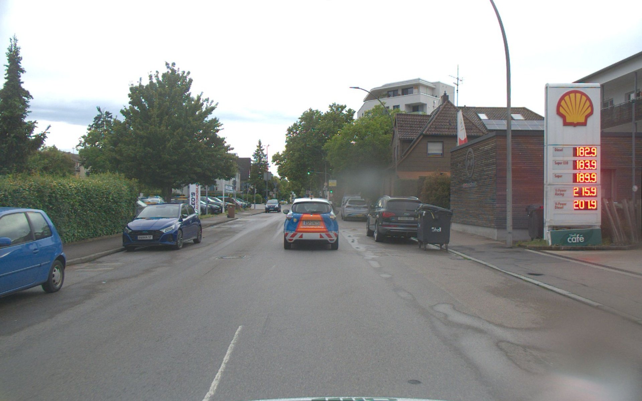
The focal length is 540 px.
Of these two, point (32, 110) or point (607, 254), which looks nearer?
point (607, 254)

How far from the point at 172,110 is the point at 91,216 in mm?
13633

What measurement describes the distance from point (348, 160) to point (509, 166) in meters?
34.5

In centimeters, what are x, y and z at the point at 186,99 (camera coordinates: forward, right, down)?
(3330, -861, -577)

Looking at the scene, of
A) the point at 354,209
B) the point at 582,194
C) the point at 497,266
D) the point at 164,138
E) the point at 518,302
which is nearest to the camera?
the point at 518,302

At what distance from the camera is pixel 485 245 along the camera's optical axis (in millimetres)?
19117

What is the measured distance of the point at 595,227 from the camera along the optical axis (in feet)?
57.2

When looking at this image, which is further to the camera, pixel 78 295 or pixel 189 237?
pixel 189 237

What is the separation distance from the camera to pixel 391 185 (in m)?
45.9

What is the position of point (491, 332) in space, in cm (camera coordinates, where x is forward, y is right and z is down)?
(648, 198, 155)

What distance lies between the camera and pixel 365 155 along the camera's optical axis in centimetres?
5092

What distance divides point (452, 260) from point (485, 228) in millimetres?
7513

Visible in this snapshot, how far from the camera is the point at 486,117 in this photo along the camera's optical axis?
151 feet

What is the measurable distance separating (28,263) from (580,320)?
326 inches

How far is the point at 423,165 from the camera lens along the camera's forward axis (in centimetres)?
4258

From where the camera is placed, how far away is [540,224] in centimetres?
1819

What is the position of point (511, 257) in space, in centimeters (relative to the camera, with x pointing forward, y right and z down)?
(1520, 522, 163)

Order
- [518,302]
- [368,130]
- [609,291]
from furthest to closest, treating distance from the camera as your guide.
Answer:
1. [368,130]
2. [609,291]
3. [518,302]

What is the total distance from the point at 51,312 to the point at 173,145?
22030 millimetres

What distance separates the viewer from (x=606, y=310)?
8.32 meters

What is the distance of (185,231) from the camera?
58.5ft

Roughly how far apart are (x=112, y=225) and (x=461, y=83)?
32.4 metres

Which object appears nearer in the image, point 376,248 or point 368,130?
point 376,248
